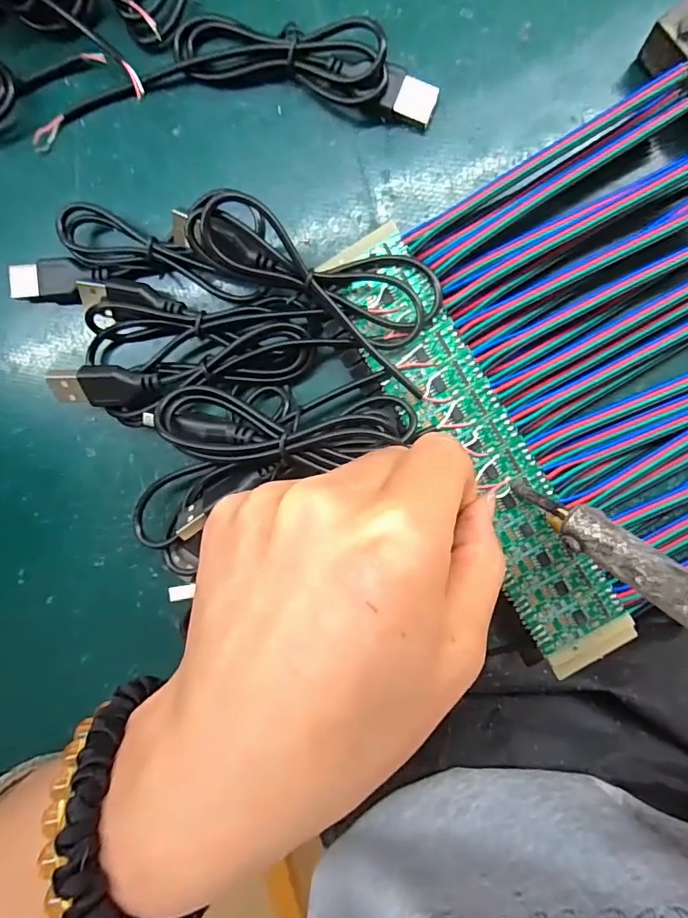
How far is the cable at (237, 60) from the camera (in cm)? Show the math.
Edges: (33, 134), (436, 108)
Real span ≈ 14.1 cm
Span in pixels = sqrt((436 - 33)^2 + (134 - 108)^2) = 404 px
Focal length ≈ 510 px
Depth = focal length * real span / span in pixels = 510 * 14.1 / 404 = 17.8 cm
